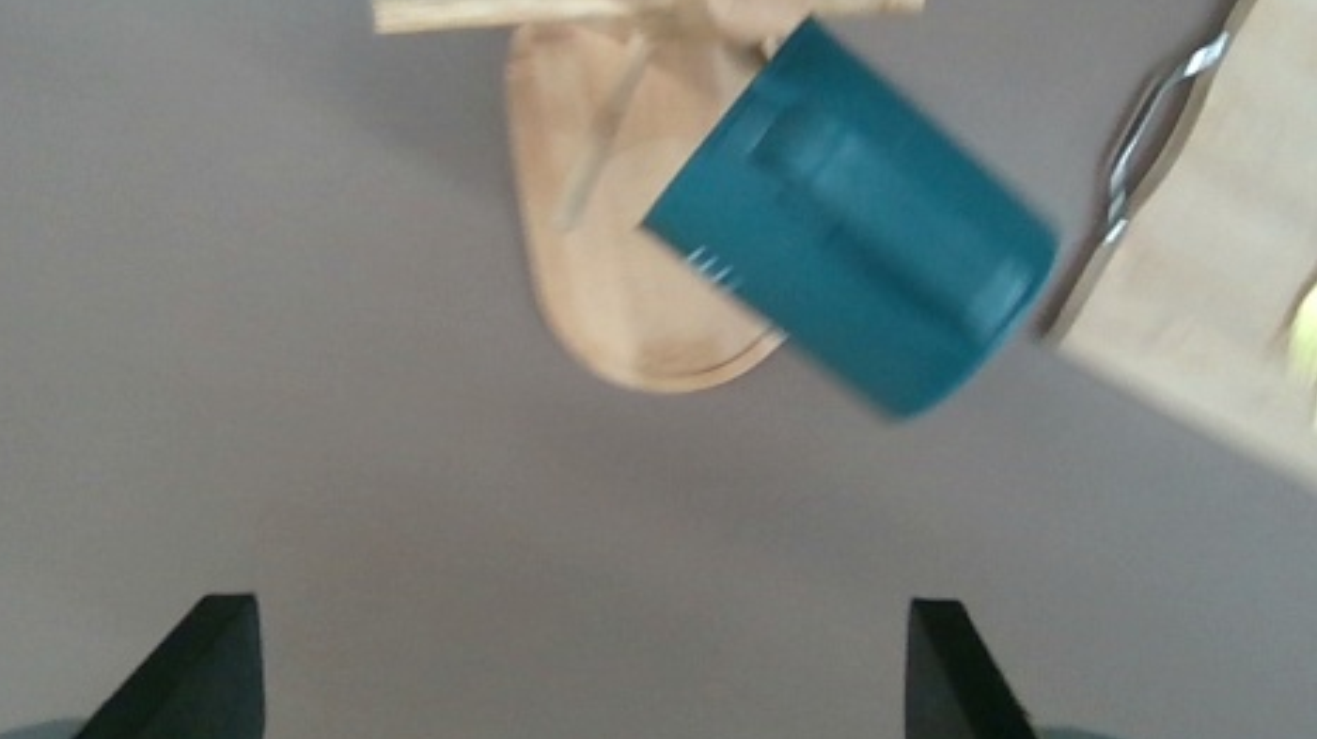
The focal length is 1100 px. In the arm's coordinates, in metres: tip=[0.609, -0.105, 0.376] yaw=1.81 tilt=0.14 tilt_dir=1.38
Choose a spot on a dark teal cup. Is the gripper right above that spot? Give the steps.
Dark teal cup: pixel (827, 207)
Where the gripper would land: (534, 269)
Gap right in the image ≈ 0.070 m
Gap up in the image ≈ 0.055 m
Image right, in the arm's axes = (cos(yaw), sin(yaw)) = (cos(1.81), sin(1.81)) = (-0.237, 0.972)
Image up, in the arm's axes = (-sin(yaw), cos(yaw)) = (-0.972, -0.237)
Move = gap right × image right + gap up × image up = 0.070 × (-0.237, 0.972) + 0.055 × (-0.972, -0.237) = (-0.070, 0.055) m
Target = tip + move = (0.609, -0.105) + (-0.070, 0.055) = (0.539, -0.050) m
Distance to move = √((-0.070)² + 0.055²) = 0.089 m
Lined up (within 0.02 m)? 0.089 ≥ 0.02, so no
